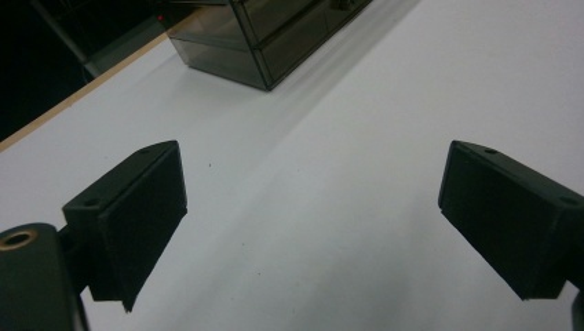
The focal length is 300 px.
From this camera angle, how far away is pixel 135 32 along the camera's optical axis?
160.9 cm

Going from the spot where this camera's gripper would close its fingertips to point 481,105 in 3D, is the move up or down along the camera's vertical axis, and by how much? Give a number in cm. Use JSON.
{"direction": "up", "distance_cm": 3.6}

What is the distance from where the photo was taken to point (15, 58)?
48.83 inches

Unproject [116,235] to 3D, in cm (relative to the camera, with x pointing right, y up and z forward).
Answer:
(-3.9, -1.5, 6.6)

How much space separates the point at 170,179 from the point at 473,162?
88mm

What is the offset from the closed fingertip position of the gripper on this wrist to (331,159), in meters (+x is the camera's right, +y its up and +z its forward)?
(0.013, 0.006, 0.061)

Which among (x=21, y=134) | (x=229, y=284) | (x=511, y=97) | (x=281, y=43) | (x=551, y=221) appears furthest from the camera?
(x=21, y=134)

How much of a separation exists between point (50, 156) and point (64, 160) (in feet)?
0.09

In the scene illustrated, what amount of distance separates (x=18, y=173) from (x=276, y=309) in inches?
11.66

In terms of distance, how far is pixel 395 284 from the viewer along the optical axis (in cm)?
11.9

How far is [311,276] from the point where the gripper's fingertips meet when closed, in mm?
51

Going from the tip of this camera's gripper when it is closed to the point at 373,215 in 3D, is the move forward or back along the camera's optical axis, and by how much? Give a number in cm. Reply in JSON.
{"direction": "forward", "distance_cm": 3.0}

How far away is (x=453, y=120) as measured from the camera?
0.16 meters

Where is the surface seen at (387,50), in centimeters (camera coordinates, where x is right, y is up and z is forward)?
(7.3, 8.8, 22.7)

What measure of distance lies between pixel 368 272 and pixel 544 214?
0.244 ft

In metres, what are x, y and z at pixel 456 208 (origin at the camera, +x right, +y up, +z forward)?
(0.050, -0.013, 0.091)

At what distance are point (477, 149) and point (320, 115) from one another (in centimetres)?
12.5

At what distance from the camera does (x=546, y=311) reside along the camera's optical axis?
99mm

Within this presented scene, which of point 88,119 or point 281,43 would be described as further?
point 88,119

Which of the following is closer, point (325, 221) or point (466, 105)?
point (325, 221)

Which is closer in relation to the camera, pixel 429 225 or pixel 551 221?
pixel 551 221

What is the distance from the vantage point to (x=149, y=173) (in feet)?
0.26

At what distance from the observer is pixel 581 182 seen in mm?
122

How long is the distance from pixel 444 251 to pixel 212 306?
0.10 meters

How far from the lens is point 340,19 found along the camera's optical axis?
0.27 m

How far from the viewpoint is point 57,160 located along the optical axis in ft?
0.89

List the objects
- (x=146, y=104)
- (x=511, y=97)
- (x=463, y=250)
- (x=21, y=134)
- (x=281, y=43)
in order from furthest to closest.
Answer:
(x=21, y=134), (x=146, y=104), (x=281, y=43), (x=511, y=97), (x=463, y=250)
